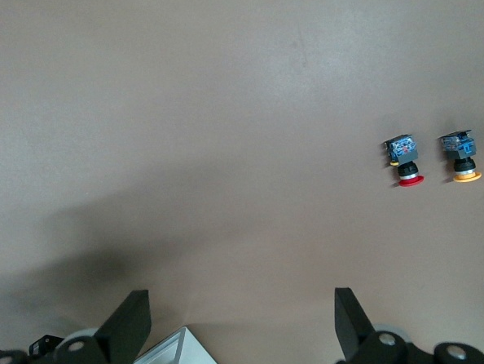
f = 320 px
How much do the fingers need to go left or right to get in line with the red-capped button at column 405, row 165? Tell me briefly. 23.8 cm right, roughly.
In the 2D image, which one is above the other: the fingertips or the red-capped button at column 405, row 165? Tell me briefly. The red-capped button at column 405, row 165 appears above the fingertips in the 2D image.
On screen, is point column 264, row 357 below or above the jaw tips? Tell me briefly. In the picture, point column 264, row 357 is below the jaw tips.
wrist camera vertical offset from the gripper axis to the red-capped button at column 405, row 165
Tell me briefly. 4.4 cm up.
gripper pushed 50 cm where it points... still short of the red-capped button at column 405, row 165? no
